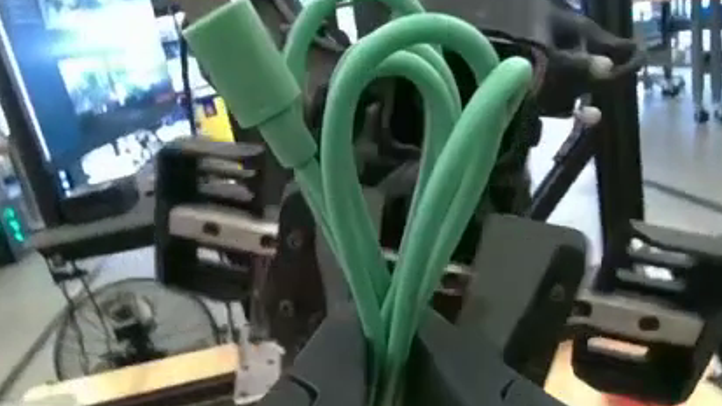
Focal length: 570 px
For this image, determine the depth of pixel (708, 86). Reply in plain English.
=> 14.8 feet.
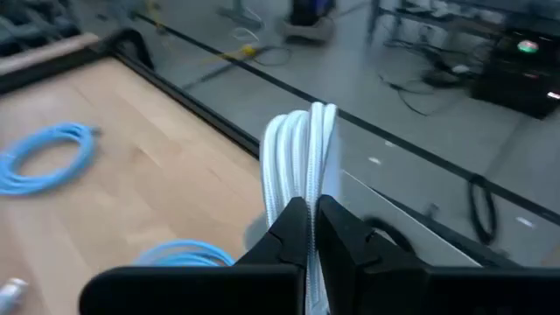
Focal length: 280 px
For this image, determine the depth of pixel (505, 179). Reply in plain English.
=> 4.7 feet.
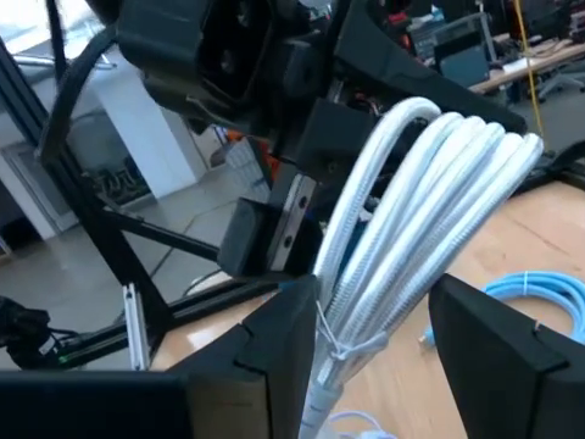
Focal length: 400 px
For this image, determine the depth of the coil at pixel (429, 194). Reply in plain English.
=> 0.3 feet.
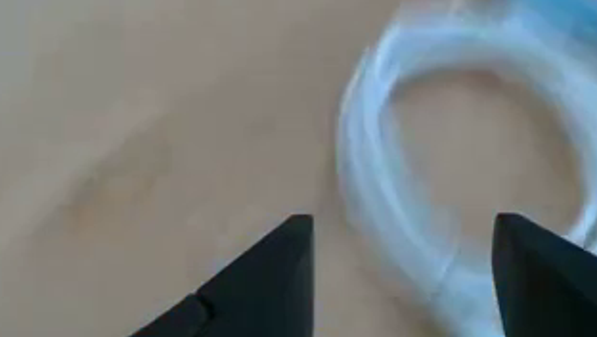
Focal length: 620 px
For this image, determine the depth of pixel (108, 27). Reply in plain English.
=> 0.7 feet.
